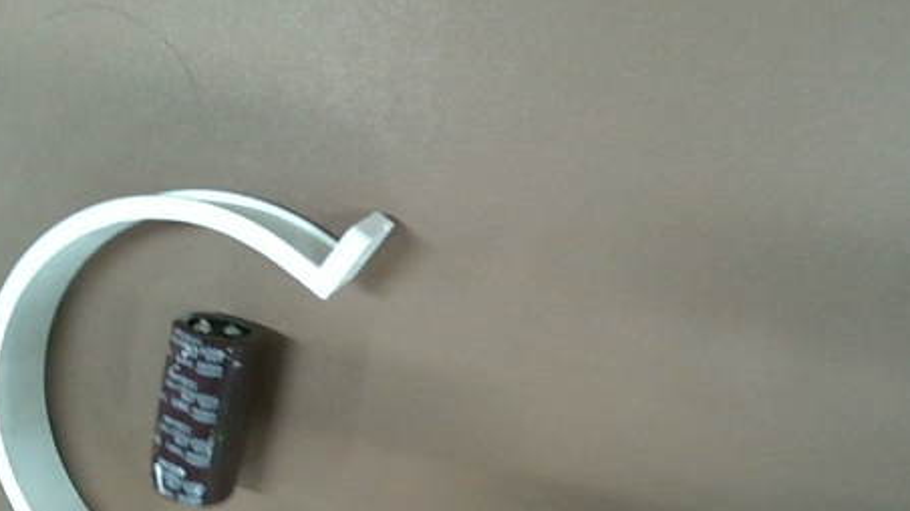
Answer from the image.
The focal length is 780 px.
In reality, the dark cylindrical electrolytic capacitor at (214, 353) is 2.9 centimetres wide.
Along its longest axis, the dark cylindrical electrolytic capacitor at (214, 353) measures 6.4 centimetres.
